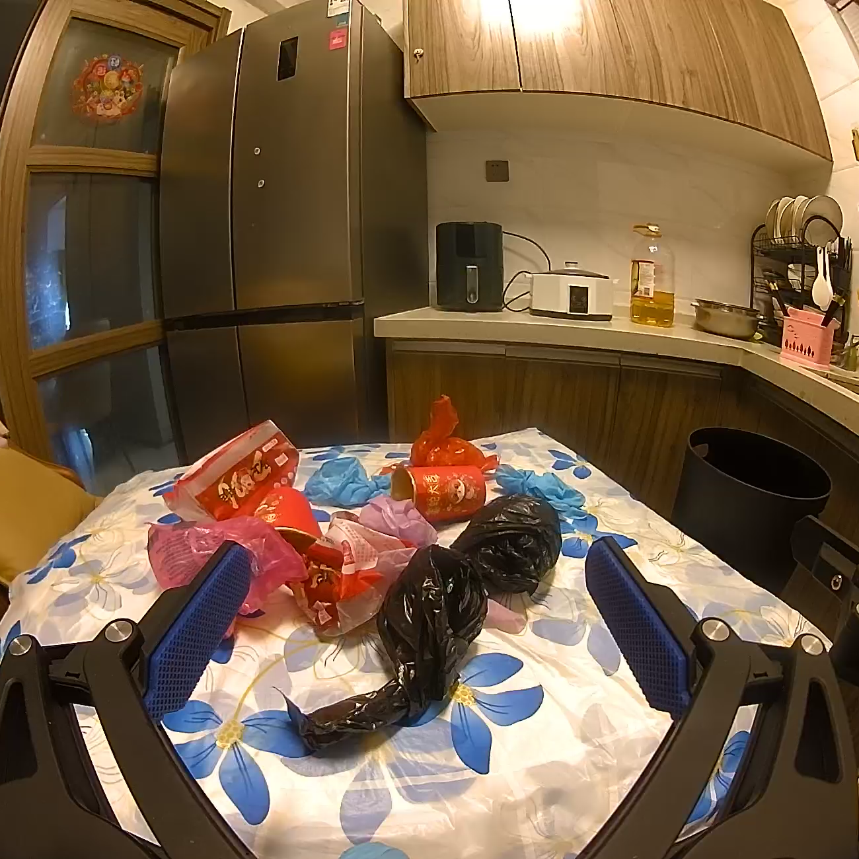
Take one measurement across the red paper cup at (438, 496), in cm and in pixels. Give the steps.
Real size ≈ 5.3 cm
Opposite edges: (438, 466), (438, 521)
Apparent size = 521 - 466 = 55 px
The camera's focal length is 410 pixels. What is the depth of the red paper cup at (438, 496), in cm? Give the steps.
Depth = focal length * real size / apparent size = 410 * 5.3 / 55 = 39.5 cm
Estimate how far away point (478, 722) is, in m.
0.205
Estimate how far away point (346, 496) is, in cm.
44.1
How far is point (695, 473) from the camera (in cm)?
39.4
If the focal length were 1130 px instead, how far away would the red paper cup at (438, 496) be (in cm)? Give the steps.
Depth = focal length * real size / apparent size = 1130 * 5.3 / 55 = 108.9 cm
